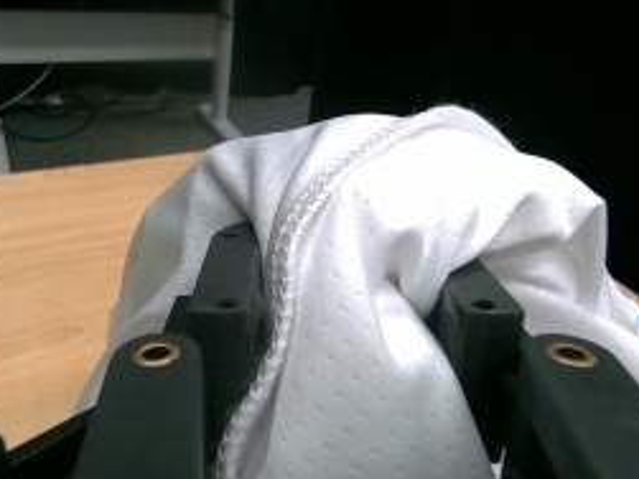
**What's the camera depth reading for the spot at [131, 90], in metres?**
2.04

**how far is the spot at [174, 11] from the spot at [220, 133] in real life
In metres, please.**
0.41

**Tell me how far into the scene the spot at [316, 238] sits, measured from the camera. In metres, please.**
0.09

